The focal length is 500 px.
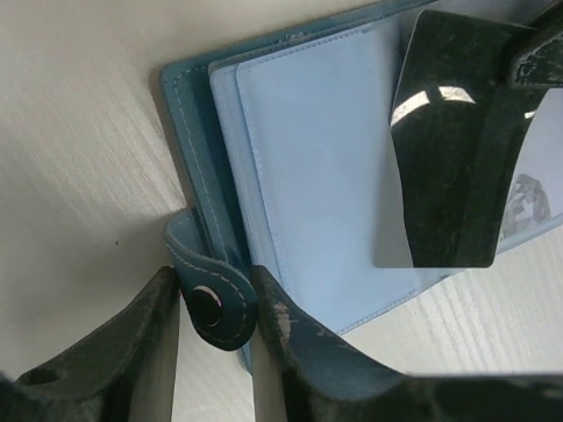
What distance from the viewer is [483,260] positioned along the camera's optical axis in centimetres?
19.3

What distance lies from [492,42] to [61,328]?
0.522ft

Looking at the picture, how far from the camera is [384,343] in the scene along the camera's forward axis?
7.63 inches

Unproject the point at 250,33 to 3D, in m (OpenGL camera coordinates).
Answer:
(-0.010, 0.053, -0.149)

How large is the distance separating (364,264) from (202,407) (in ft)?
0.23

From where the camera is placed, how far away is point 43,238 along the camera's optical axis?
13.0 cm

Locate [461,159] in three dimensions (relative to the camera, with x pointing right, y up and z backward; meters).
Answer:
(0.060, 0.017, -0.179)

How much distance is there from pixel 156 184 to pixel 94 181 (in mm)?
18

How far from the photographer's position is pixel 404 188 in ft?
0.58

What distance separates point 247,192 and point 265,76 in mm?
34

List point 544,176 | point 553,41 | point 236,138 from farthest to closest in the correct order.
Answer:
point 544,176
point 553,41
point 236,138

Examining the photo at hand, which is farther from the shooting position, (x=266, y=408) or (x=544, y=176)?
(x=544, y=176)

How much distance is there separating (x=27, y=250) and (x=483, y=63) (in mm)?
151

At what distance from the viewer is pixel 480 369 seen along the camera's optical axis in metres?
0.22

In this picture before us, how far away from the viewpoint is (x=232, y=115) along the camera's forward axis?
0.456 ft

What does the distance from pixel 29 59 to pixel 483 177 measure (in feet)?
0.49

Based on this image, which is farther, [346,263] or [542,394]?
[346,263]

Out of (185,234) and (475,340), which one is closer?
(185,234)

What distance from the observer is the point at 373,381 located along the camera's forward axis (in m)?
0.07

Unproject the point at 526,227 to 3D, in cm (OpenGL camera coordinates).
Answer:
(9.9, -0.7, -21.7)

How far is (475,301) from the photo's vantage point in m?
0.21

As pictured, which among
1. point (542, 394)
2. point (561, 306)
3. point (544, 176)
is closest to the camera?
point (542, 394)

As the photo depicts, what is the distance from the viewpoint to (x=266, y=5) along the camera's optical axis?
151mm
